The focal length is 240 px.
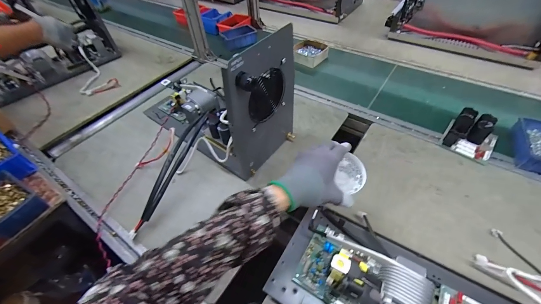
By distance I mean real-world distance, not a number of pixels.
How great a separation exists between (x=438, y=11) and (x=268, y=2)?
2.691 feet

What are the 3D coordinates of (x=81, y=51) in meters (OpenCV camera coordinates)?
(-0.749, -0.397, 0.956)

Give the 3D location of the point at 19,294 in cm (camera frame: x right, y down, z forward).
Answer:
(-69.4, 39.6, 66.9)

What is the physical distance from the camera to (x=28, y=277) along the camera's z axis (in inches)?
30.10

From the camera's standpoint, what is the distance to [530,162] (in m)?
0.55

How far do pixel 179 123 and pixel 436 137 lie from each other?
2.367 feet

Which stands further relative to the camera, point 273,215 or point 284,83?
point 284,83

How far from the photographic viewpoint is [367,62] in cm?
91.8

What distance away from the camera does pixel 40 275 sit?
2.609 ft

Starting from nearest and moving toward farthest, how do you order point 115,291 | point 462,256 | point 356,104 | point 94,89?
1. point 115,291
2. point 462,256
3. point 356,104
4. point 94,89

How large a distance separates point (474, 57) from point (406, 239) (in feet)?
2.83

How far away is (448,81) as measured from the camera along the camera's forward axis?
2.624 ft

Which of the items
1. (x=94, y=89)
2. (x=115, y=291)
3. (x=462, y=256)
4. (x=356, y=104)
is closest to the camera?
(x=115, y=291)

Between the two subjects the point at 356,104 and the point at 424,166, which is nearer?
the point at 424,166

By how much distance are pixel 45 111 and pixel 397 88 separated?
47.11 inches

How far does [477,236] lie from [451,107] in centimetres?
39.8

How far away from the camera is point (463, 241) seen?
0.48 metres

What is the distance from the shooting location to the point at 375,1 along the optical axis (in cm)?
139.1

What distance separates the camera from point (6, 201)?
519 mm

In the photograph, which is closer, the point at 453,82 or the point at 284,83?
the point at 284,83

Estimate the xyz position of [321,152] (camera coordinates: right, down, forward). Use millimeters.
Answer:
(81, 0, 382)

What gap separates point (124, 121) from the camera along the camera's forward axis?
73.9 cm

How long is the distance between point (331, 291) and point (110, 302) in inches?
12.46
